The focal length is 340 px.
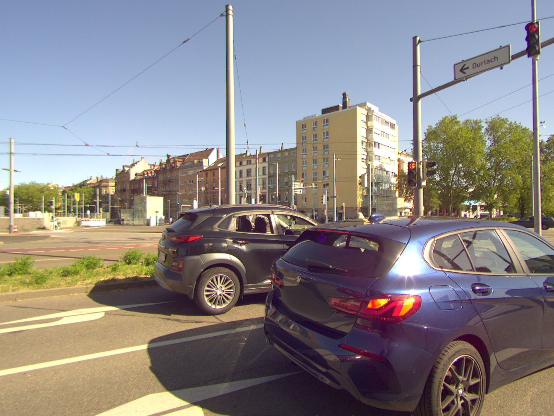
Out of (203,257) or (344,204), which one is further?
(344,204)

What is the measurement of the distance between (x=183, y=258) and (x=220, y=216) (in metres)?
0.81

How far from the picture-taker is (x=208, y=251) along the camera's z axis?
4.78 meters

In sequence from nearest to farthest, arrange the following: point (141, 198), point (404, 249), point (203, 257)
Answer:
1. point (404, 249)
2. point (203, 257)
3. point (141, 198)

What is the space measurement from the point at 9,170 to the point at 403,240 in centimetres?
3225

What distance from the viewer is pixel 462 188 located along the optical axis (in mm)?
74075

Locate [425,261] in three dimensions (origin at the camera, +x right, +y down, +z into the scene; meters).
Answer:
(1.65, 0.57, 3.81)

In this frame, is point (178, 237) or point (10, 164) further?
point (10, 164)

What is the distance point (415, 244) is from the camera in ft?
8.55

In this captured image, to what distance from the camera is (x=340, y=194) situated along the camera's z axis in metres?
71.4

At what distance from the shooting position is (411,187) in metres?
11.7

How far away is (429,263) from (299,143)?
76.5 meters

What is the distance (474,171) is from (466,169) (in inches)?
61.1

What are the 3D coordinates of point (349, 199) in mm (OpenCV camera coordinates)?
(14754, -1574, 69949)

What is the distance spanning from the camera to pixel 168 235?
16.7 ft

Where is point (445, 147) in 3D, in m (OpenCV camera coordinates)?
(31.36, -10.74, 63.91)

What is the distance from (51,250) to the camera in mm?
13275

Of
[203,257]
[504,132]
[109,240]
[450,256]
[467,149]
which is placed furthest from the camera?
[504,132]

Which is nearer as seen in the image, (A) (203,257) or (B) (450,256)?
(B) (450,256)

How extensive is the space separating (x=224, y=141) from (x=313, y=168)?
6742 cm

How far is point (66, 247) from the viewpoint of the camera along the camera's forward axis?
1427 cm

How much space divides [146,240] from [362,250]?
17.8 metres

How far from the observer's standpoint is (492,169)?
212 ft
